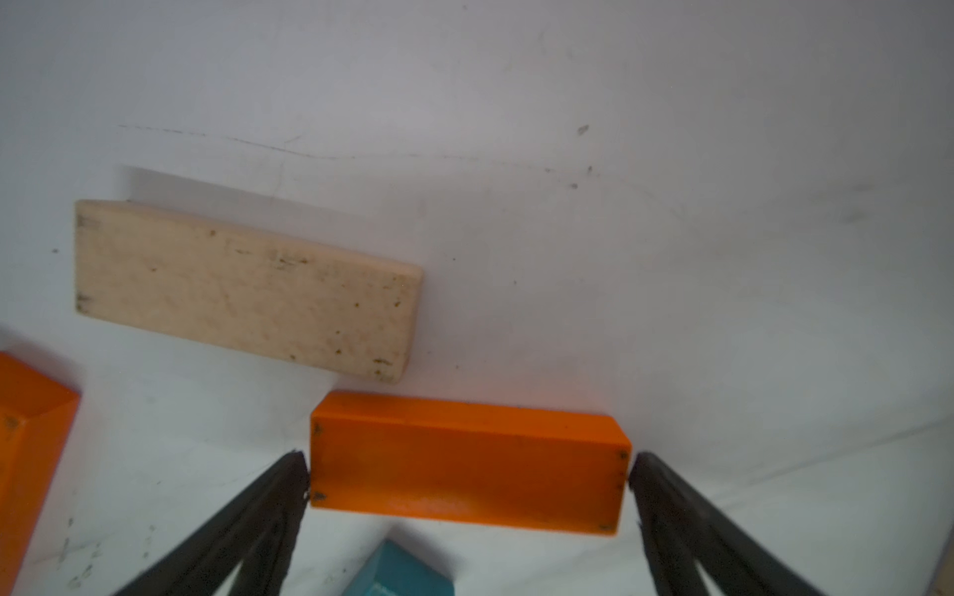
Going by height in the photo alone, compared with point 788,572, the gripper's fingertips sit higher.
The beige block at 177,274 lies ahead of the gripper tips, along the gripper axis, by 0.015 m.
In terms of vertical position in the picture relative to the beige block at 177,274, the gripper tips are further down.
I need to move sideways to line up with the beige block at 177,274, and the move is 0.076 m left.
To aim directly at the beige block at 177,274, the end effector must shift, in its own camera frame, up.
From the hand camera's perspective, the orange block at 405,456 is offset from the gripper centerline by 0.007 m up.
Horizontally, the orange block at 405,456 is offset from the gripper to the left.
